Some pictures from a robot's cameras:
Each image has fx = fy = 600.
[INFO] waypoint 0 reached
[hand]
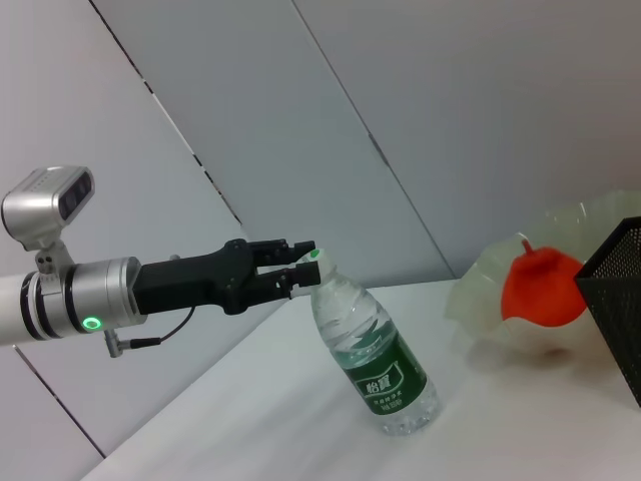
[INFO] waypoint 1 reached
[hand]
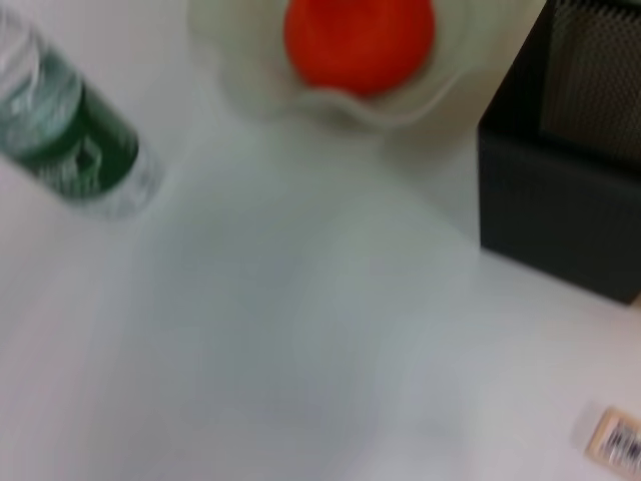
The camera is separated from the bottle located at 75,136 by 11.9 inches.
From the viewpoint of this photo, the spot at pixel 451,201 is 12.8 inches away.
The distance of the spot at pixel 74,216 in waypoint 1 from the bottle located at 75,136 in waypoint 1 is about 3.9 inches.
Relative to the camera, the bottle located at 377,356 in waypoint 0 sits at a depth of 20.1 inches.
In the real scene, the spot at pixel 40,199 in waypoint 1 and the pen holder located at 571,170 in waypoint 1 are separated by 13.2 inches, point to point.
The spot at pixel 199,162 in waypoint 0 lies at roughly 41.8 inches from the camera.
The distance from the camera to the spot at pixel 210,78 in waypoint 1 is 16.1 inches.
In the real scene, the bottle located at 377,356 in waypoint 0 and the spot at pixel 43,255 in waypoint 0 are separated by 10.9 inches, point to point.
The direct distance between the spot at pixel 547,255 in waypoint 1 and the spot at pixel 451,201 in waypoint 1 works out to 2.8 inches.
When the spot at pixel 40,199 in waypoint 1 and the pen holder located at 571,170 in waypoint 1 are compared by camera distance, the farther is the spot at pixel 40,199 in waypoint 1.
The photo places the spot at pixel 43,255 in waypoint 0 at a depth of 18.7 inches.
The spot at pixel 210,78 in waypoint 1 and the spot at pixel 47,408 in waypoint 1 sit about 8.9 inches from each other.
